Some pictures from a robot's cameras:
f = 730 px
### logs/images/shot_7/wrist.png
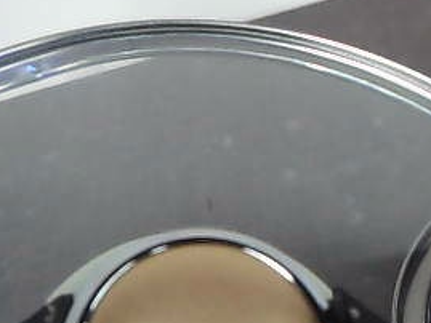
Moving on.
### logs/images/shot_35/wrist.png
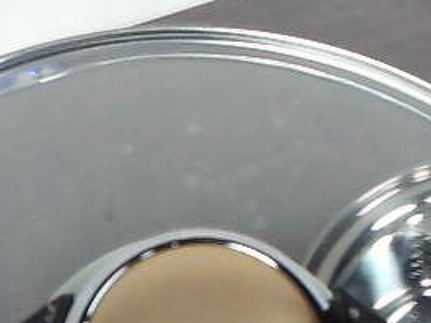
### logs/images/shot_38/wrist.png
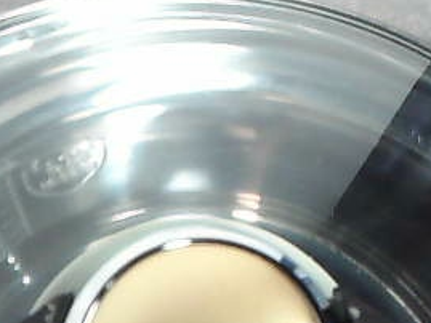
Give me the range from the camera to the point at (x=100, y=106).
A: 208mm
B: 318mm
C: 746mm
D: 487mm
A
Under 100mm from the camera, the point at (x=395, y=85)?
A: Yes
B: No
B
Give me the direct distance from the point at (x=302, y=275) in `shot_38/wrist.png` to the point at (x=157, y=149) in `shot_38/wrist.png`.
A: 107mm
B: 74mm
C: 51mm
A
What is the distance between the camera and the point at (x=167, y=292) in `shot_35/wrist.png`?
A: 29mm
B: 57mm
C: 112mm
C
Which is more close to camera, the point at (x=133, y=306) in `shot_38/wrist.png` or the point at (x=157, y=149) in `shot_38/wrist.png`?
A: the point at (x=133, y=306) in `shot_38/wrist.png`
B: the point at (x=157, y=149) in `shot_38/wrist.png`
A
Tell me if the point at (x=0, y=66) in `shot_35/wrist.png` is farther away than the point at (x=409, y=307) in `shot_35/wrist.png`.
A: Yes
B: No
B
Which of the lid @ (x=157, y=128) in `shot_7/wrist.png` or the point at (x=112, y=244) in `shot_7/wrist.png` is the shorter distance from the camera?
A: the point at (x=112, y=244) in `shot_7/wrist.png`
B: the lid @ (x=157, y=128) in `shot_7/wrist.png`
A
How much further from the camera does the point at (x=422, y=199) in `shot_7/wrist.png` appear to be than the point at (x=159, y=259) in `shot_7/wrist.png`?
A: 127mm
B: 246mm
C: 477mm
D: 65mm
C
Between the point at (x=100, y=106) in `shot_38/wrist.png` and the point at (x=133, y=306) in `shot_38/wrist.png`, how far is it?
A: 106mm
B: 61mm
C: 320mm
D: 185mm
A
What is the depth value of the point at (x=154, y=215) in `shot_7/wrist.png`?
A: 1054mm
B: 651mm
B
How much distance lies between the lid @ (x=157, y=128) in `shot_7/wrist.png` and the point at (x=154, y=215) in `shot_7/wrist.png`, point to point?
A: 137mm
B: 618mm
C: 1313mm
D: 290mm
A
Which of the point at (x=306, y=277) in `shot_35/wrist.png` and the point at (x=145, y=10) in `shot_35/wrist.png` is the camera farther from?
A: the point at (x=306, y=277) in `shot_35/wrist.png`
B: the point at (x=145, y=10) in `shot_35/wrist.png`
B
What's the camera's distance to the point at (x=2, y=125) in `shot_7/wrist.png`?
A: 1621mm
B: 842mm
B
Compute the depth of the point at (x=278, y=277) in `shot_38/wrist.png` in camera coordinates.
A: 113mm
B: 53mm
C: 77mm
A
